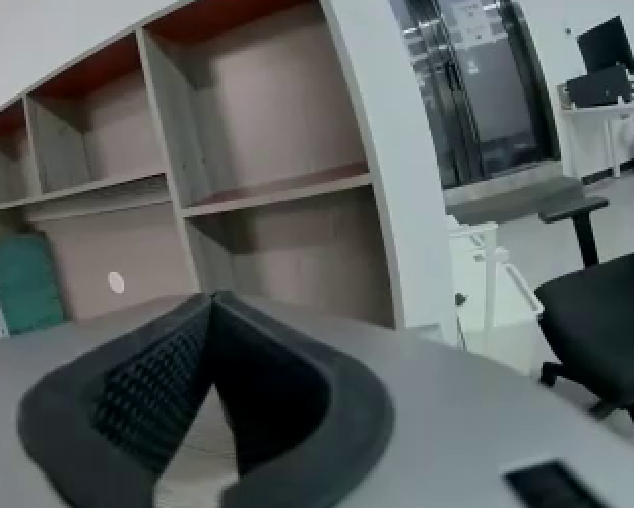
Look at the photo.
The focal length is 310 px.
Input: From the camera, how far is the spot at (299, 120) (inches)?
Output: approx. 17.5 inches
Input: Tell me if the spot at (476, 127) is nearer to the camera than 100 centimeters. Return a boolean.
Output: false
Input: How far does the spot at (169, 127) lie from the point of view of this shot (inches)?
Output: approx. 14.1 inches
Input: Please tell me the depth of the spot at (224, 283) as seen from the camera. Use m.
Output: approx. 0.497 meters
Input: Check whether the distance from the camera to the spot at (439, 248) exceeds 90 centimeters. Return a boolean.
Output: false
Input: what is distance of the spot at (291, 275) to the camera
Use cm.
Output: approx. 54.1 centimeters
